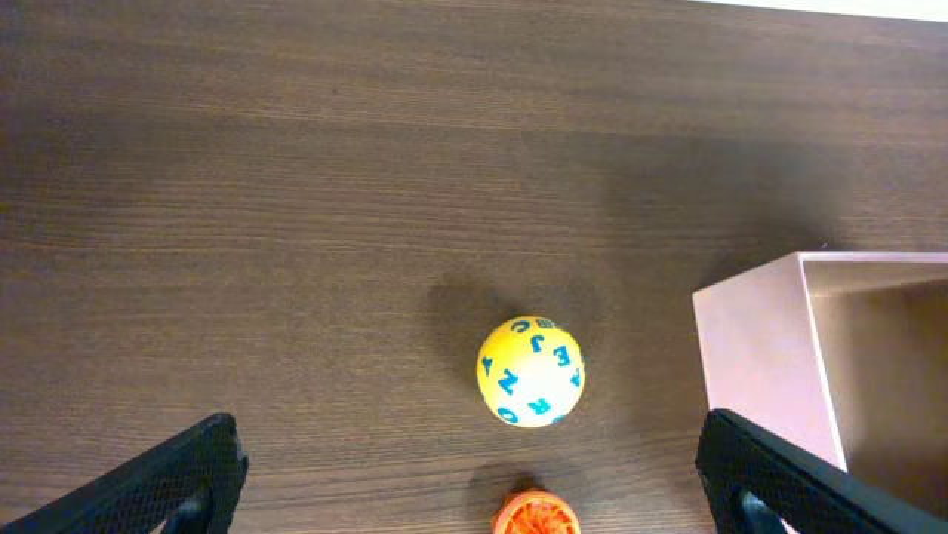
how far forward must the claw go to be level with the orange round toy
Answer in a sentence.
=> Only counting the approach direction, the orange round toy is forward of the fingertip plane by 12.4cm.
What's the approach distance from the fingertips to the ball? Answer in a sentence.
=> Along where the gripper points, the separation between its tips and the ball is 14.7cm.
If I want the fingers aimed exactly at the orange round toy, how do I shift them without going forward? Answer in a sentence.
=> For the TCP to aim directly at the orange round toy, the required in-plane correction is 3.6cm to the right and 18.7cm down.
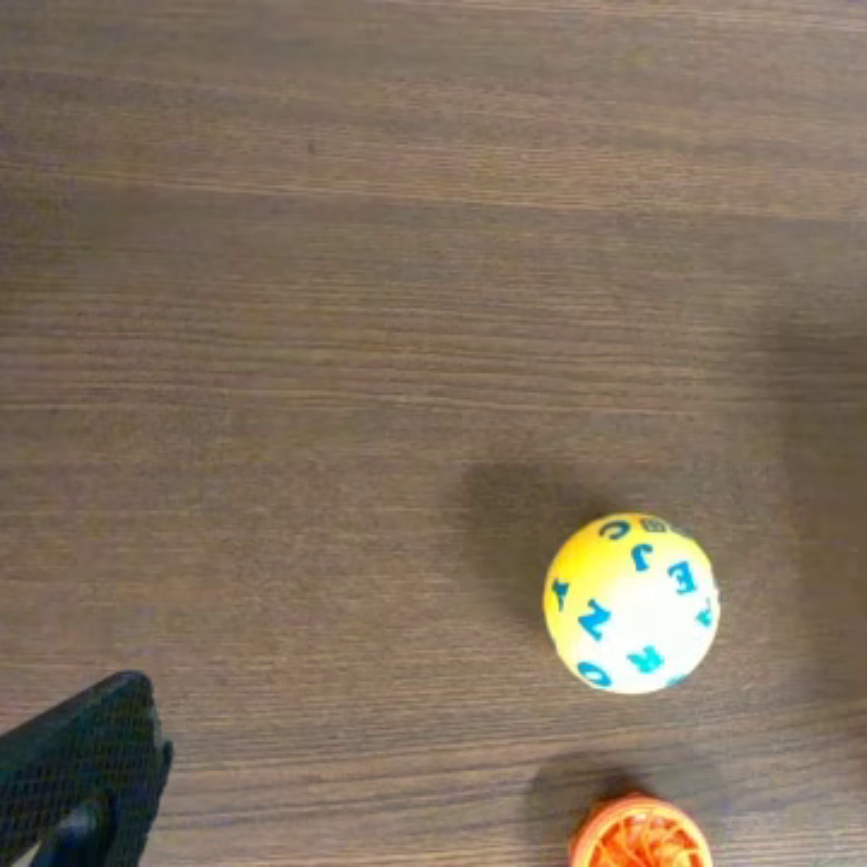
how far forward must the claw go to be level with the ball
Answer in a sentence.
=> Only counting the approach direction, the ball is forward of the fingertip plane by 14.7cm.
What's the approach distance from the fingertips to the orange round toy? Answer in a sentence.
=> Along where the gripper points, the separation between its tips and the orange round toy is 12.4cm.
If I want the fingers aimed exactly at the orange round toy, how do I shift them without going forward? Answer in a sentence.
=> For the TCP to aim directly at the orange round toy, the required in-plane correction is 3.6cm to the right and 18.6cm down.
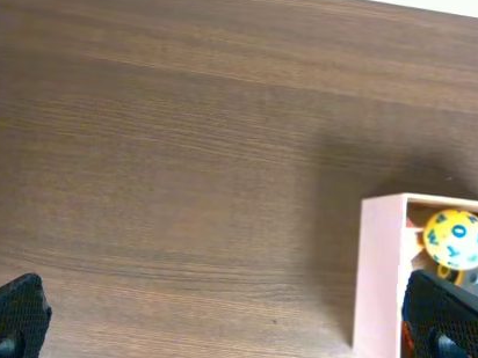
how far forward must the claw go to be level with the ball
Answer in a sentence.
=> Only counting the approach direction, the ball is forward of the fingertip plane by 25.0cm.
